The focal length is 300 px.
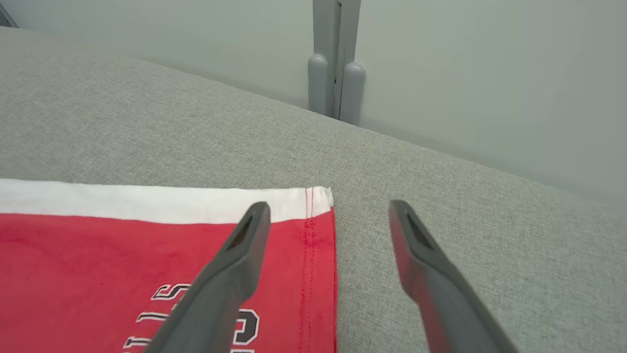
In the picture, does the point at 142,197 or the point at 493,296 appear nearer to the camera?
the point at 493,296

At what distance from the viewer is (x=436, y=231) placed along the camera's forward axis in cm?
20.8

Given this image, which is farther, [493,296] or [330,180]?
[330,180]

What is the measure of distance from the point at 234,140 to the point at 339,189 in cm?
10.0

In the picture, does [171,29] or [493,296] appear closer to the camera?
[493,296]

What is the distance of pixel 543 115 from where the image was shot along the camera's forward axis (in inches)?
18.30

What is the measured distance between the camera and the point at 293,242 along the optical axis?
19.1cm

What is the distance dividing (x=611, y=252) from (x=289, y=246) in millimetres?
228

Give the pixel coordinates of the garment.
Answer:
(79, 285)

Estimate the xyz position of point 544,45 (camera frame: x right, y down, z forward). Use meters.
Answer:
(0.307, -0.174, 0.396)

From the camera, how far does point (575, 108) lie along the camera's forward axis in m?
0.43

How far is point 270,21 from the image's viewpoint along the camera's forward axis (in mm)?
546

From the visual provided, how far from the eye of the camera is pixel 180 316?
2.51 inches

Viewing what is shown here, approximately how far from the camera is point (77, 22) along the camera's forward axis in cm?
77.5

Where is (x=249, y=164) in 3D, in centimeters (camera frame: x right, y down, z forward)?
(-5.0, -0.9, 24.0)

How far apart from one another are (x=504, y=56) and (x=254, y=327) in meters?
0.48

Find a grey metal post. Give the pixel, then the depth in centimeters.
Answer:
(333, 40), 52.3 centimeters

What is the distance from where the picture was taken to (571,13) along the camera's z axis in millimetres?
358

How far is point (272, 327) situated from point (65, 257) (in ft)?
0.43
